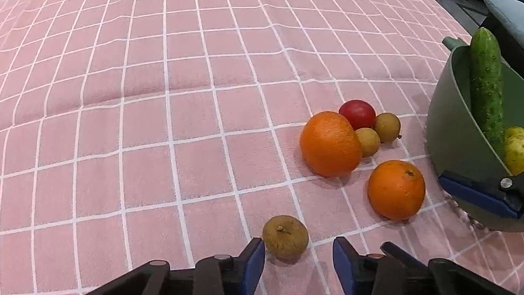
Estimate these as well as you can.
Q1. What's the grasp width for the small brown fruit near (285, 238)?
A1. It measures about 2.8 cm.

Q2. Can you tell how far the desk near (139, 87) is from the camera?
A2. Maybe 21.5 cm.

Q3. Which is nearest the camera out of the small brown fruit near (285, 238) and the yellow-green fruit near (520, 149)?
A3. Closer: the small brown fruit

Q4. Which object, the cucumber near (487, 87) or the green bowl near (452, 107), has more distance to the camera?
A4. The more distant is the cucumber.

